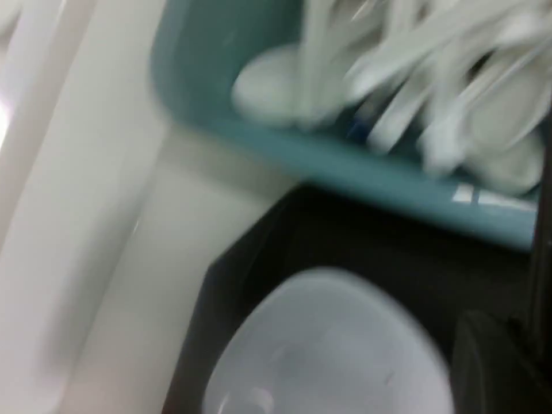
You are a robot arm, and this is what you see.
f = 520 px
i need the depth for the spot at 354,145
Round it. Roughly 29 cm
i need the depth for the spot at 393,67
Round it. Roughly 26 cm
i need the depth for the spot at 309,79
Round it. Roughly 28 cm
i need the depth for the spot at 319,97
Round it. Roughly 28 cm
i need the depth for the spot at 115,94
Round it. Roughly 30 cm
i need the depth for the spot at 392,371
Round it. Roughly 30 cm
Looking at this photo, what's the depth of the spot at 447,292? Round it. Roughly 29 cm
